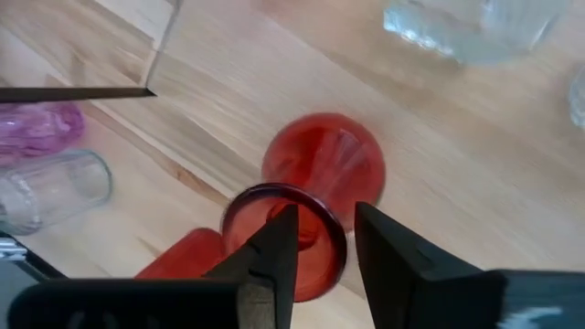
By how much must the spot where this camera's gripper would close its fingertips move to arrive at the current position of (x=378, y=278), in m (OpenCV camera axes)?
(0.011, 0.012, -0.029)

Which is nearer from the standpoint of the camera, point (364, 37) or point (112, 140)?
point (364, 37)

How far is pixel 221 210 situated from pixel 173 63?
0.445ft

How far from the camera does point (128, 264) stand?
0.329 m

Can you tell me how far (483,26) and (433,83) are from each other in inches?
1.40

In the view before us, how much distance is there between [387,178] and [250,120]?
3.78 inches

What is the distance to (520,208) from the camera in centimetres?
17.1

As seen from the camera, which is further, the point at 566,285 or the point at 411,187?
the point at 411,187

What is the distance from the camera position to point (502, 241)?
178mm

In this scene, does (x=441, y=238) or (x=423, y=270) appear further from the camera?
(x=441, y=238)

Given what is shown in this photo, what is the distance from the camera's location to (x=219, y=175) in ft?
0.878

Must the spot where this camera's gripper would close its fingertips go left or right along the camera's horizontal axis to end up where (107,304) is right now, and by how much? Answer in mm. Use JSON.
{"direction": "left", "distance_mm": 34}

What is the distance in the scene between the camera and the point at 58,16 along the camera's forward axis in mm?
268

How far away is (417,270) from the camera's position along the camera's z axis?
0.061 meters

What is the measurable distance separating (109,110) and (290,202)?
255mm

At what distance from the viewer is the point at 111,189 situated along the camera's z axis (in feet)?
1.000

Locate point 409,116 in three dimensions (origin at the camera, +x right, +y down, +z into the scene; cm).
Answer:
(6.5, -2.8, 17.2)

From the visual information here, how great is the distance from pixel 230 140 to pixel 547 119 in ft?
0.608

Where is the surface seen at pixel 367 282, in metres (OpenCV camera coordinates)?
(0.021, 0.035, 0.089)

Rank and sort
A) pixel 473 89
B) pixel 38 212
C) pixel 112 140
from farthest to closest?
pixel 112 140, pixel 38 212, pixel 473 89

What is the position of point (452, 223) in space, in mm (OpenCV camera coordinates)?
(96, 37, 183)

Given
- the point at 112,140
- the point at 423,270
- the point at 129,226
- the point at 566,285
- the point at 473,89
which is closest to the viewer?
the point at 566,285

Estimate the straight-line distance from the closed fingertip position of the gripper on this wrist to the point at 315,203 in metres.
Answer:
0.007

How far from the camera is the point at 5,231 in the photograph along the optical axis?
235 mm

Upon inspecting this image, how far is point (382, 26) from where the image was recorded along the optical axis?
163mm

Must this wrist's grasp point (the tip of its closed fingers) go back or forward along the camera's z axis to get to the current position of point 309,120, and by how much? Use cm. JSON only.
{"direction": "forward", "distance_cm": 7.6}

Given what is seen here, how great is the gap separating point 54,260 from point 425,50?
45.8 centimetres
